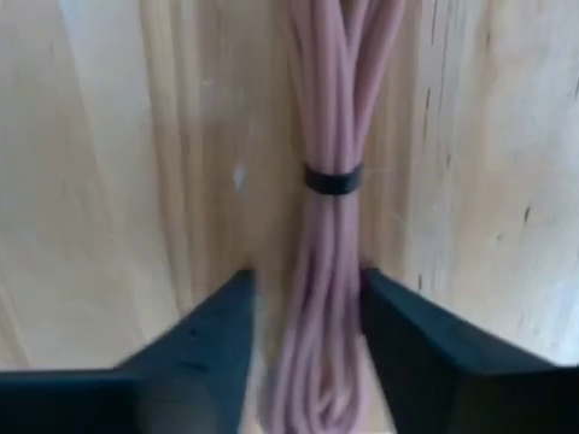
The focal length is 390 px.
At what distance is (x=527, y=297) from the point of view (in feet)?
0.345

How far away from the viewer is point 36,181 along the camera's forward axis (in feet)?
0.292

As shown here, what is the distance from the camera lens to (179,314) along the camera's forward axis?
4.26 inches

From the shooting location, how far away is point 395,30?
0.247ft

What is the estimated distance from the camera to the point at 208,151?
0.085 meters

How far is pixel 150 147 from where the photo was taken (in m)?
0.085

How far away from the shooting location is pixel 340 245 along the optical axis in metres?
0.092

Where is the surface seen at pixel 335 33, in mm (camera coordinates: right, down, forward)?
(9, -34, 73)

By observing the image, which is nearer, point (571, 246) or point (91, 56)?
point (91, 56)

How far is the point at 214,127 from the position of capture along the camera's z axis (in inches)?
3.27

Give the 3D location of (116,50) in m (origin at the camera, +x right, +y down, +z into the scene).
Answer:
(-0.035, -0.033, 0.076)

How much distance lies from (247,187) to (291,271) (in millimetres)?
25

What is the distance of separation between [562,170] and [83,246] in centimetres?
11.6

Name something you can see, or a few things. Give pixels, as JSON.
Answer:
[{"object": "black tie", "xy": [332, 181]}]

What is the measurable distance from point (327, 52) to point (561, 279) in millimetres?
84

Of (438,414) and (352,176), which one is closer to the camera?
(438,414)

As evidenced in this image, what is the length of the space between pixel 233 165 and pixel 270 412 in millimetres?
73

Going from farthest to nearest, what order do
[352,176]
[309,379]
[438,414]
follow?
[309,379], [352,176], [438,414]
